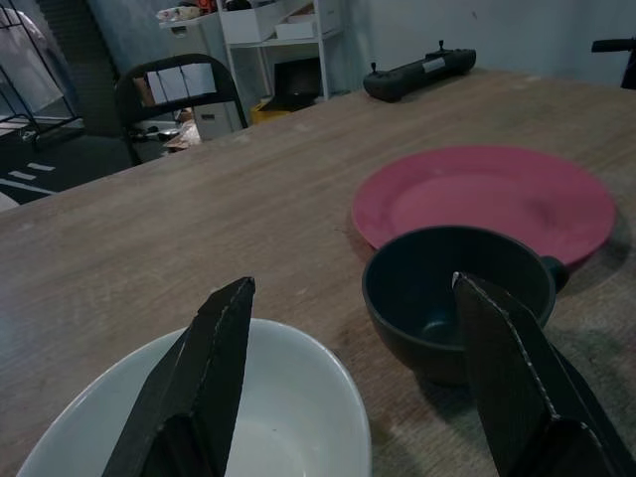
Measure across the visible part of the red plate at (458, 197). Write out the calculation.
Real size ≈ 21.4 cm
Edge pixels: (359, 189), (615, 212)
Size in the image = √((615 - 359)² + (212 - 189)²) = 257 px
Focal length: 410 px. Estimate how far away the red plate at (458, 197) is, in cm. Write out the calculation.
Distance from the camera = focal length · real size / size in the image = 410 · 21.4 / 257 = 34.1 cm
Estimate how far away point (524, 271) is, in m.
0.219
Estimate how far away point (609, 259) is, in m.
0.292
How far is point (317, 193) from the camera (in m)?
0.451
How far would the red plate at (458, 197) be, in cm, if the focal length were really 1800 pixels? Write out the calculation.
Distance from the camera = focal length · real size / size in the image = 1800 · 21.4 / 257 = 149.9 cm
